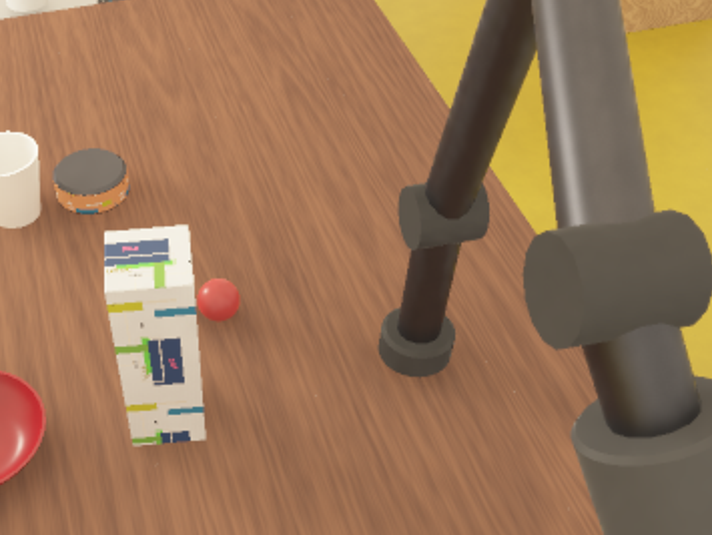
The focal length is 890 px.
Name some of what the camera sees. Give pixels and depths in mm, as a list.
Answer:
- cup (11,191): 932 mm

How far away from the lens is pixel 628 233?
0.402 metres

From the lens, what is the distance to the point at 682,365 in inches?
16.40

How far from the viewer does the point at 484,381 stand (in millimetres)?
864

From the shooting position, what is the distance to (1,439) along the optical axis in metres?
0.759

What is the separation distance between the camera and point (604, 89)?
17.64 inches

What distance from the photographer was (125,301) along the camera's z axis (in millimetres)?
649

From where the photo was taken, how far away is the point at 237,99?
118.2 cm

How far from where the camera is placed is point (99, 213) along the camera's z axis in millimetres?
1000

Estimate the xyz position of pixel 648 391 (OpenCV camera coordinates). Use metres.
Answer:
(0.125, 0.056, 0.413)
